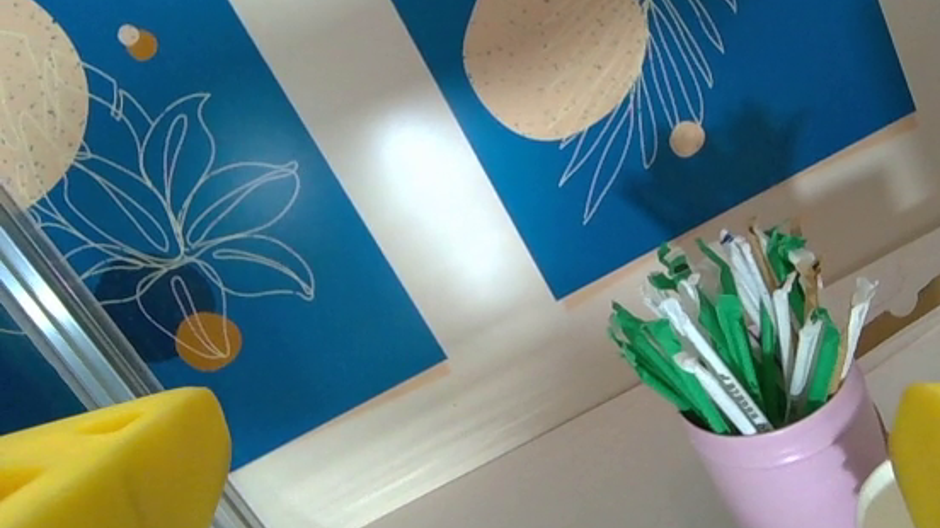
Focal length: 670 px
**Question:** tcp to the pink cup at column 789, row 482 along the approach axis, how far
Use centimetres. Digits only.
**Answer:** 18.4

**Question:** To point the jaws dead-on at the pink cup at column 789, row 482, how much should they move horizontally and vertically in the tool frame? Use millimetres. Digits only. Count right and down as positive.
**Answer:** [+129, +237]

